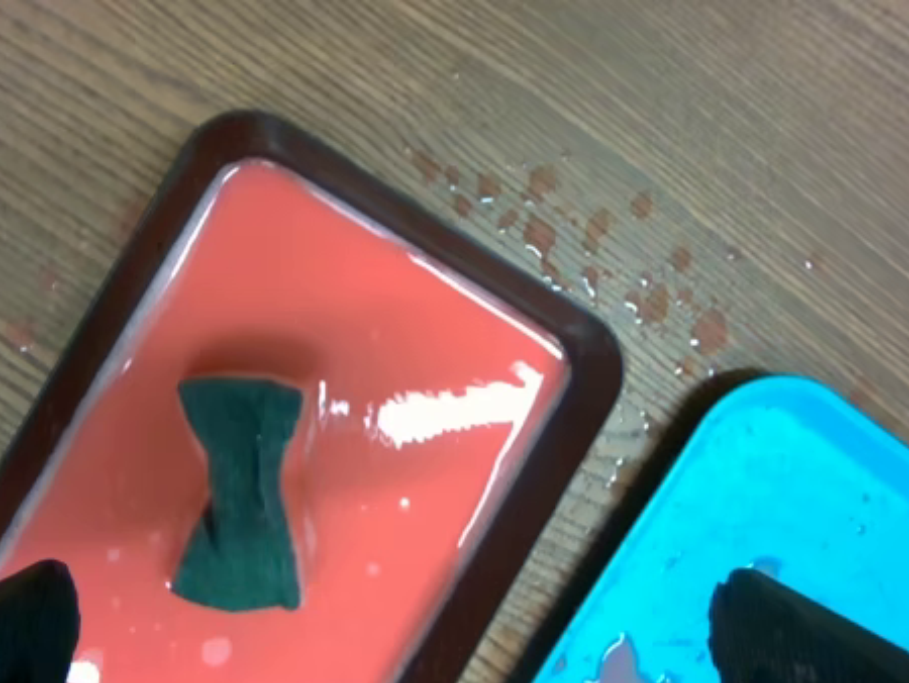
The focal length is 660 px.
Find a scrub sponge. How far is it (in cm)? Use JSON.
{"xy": [235, 576], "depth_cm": 24.8}
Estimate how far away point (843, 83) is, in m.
0.31
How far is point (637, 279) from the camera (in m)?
0.30
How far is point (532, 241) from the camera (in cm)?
29.5
